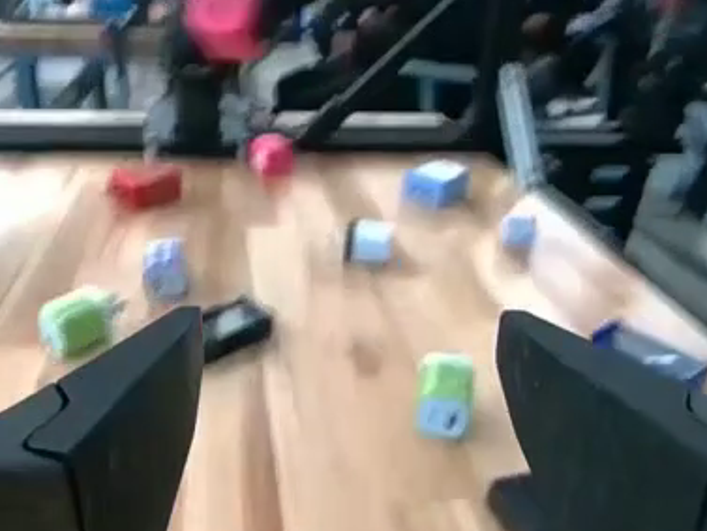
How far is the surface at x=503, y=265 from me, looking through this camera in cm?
51.5cm
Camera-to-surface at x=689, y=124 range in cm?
83.1cm
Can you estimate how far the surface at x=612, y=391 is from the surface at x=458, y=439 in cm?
26.6cm
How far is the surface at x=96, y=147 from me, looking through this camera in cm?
69.0cm
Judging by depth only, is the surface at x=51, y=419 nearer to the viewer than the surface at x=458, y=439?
yep
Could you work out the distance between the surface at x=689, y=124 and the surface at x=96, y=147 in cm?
75.8cm
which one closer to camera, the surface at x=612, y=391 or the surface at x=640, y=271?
the surface at x=612, y=391
